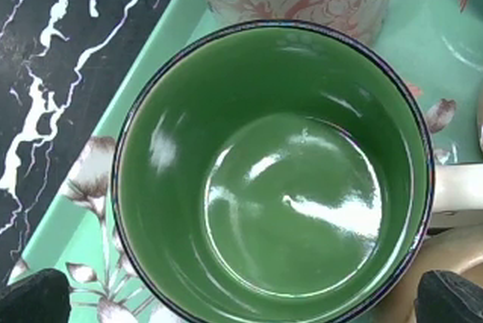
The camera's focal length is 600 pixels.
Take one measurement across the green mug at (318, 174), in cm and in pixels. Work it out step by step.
Physical span: about 9.5 cm
Endpoints: (243, 25), (380, 297)
Apparent span = sqrt((380 - 243)^2 + (297 - 25)^2) = 305 px
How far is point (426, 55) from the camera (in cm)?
29.3
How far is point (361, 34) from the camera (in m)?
0.260
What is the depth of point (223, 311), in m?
0.207
